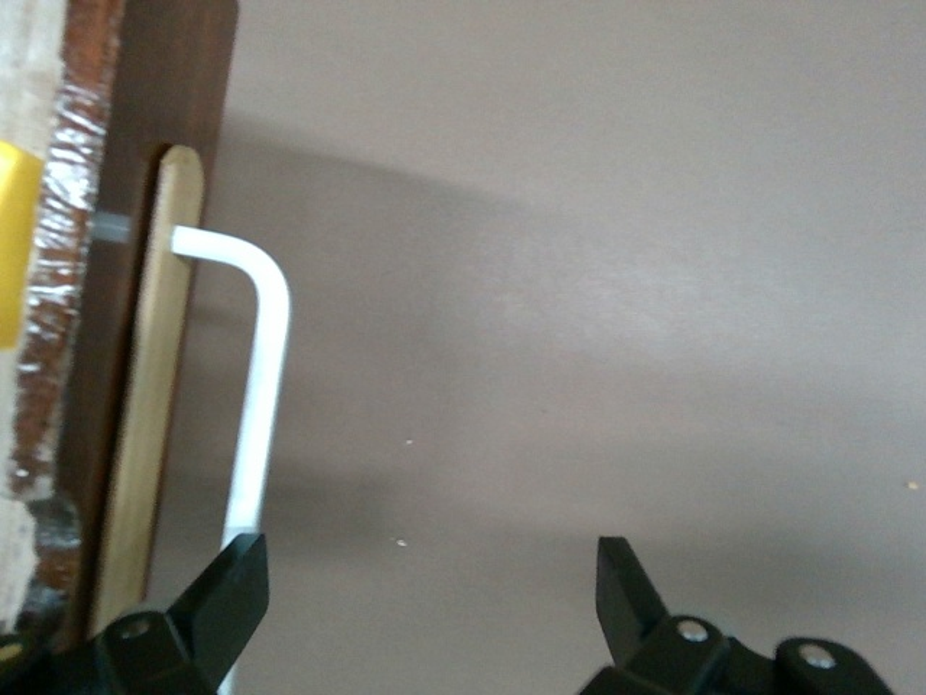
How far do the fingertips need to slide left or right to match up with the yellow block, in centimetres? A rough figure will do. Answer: 11 centimetres left.
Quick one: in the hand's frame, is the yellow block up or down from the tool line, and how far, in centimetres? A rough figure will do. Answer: 11 centimetres up.
